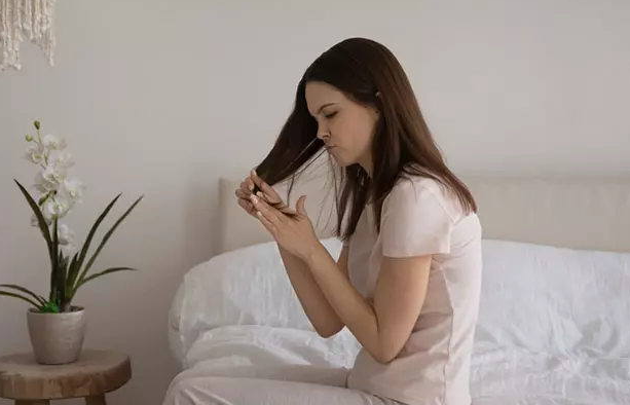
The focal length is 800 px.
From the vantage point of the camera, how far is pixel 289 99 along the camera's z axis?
2.48 metres

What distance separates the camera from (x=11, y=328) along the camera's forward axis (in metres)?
2.47

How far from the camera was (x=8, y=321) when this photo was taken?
2470mm

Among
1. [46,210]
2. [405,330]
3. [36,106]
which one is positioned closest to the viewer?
[405,330]

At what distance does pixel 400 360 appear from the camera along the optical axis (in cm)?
132

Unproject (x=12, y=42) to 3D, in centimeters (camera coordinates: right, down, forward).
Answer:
(-80, -42, 213)

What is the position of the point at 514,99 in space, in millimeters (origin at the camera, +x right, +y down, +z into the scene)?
(617, -320, 2482)

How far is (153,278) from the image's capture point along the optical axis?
2489mm

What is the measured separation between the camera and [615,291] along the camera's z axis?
6.71 feet

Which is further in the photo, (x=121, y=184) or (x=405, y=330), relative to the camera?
(x=121, y=184)

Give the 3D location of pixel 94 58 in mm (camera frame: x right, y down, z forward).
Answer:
(-673, -440, 2453)

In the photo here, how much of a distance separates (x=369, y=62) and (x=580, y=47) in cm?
135

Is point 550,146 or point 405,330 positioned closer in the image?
point 405,330

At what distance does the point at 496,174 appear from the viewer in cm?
249

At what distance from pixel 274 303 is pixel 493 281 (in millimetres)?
560

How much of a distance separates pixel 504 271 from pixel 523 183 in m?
0.41

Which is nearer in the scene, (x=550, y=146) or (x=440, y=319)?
(x=440, y=319)

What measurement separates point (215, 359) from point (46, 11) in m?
1.04

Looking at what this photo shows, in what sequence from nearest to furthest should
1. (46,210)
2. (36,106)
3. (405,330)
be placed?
(405,330), (46,210), (36,106)

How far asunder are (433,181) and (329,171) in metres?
0.66

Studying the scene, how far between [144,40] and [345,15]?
0.62 metres

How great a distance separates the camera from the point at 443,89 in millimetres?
2484

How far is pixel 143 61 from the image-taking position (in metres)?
2.46
